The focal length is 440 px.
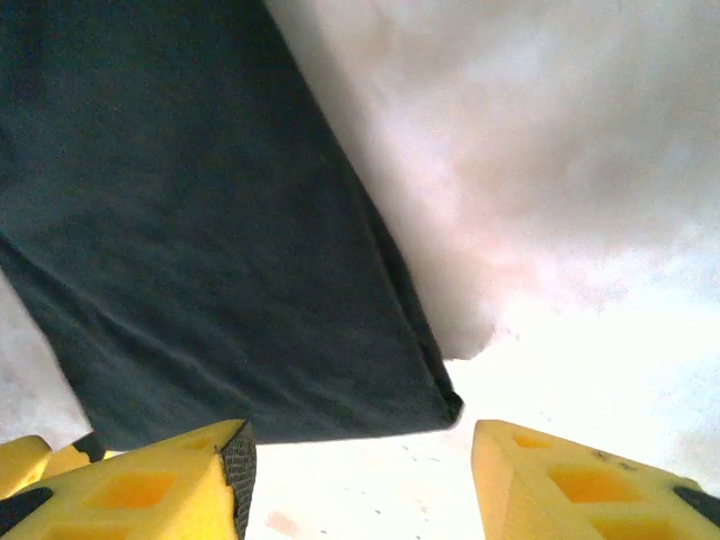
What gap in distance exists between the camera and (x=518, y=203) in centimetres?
12.1

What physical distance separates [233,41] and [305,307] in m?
0.09

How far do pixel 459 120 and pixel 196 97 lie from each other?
0.280 ft

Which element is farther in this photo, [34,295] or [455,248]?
[34,295]

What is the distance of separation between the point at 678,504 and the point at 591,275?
0.07m

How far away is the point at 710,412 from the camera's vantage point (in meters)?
0.12

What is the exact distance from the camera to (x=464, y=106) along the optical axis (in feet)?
0.38

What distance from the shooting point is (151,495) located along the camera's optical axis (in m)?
0.07

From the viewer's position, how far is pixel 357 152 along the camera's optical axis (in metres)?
0.14

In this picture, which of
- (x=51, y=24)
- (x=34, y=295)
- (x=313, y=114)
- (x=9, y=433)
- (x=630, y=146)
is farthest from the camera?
(x=9, y=433)

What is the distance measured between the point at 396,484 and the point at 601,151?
15.7 centimetres

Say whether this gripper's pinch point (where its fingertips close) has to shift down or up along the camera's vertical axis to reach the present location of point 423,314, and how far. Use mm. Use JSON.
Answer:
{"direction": "up", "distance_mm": 22}

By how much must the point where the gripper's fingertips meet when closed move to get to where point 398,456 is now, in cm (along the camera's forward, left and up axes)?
(9.3, -1.6, -4.1)

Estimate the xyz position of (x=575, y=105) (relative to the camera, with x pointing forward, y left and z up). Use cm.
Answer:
(10.5, -5.2, 4.1)

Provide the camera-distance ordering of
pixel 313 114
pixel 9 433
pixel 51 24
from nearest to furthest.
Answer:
pixel 313 114 → pixel 51 24 → pixel 9 433

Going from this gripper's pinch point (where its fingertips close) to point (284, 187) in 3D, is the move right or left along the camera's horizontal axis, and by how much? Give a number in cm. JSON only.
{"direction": "left", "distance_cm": 2.5}

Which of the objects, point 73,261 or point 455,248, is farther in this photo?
point 73,261

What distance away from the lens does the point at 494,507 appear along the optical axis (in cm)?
8.0

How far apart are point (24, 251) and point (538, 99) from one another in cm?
23.2

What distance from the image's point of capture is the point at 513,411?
150 mm

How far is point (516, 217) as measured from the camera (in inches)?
4.83

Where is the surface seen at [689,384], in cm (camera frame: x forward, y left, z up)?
(12.0, -9.0, -3.0)

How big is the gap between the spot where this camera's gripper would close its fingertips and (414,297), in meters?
0.06

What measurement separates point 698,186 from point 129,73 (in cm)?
17.3

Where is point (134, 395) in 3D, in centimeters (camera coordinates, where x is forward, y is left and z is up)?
(22.4, 11.5, -6.2)

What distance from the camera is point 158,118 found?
0.504 ft

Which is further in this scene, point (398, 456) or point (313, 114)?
point (398, 456)
